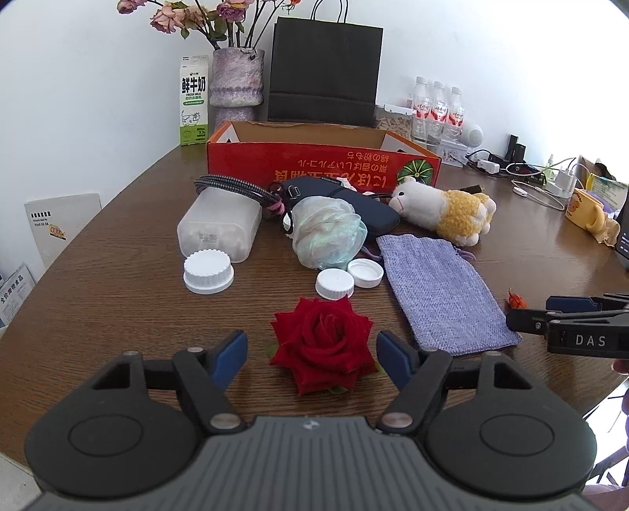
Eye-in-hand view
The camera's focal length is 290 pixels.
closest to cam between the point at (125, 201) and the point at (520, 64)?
point at (125, 201)

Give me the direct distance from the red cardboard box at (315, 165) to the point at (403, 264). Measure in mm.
181

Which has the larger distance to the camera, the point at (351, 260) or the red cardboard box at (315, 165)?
red cardboard box at (315, 165)

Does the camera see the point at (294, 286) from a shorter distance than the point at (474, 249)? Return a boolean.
true

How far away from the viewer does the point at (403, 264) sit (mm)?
249

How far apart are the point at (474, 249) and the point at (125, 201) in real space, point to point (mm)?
451

